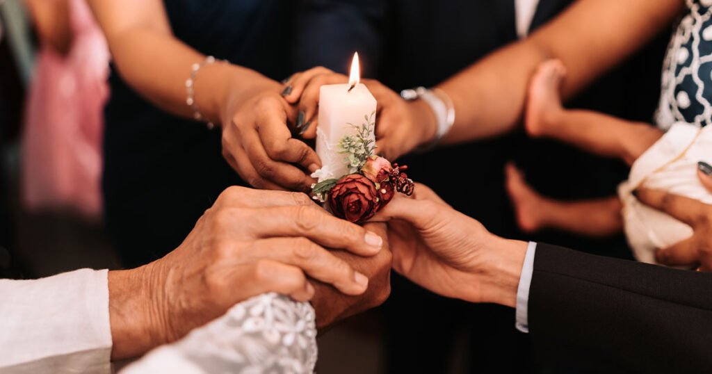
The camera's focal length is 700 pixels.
> Between the silver wristwatch and the white candle near (343, 122), which is at greater depth? Tell me briefly.
The silver wristwatch, I'd say.
> Which lies at the greater depth: the silver bracelet near (192, 90) or the point at (592, 178)? Tell me briefly.
The point at (592, 178) is further away.
> Tell me the distance between the white candle near (343, 122) and the silver bracelet near (192, 90). Tell me briefly.
roughly 0.229 m
> Compute the depth of the white shirt cuff near (525, 289) in camera coordinates. Tell me briefly.
The white shirt cuff near (525, 289) sits about 0.544 m away.
> Give the 3D distance separating the silver wristwatch near (437, 108) and the white shirt cuff near (525, 289). Tell me briefly.
About 0.205 m apart.
> what depth is the point at (649, 321) at
Tell me briefly.
Estimated at 0.495 m.
> how far away is the point at (499, 136) from the camera in this shot
Tell me briefly.
About 0.740 m.
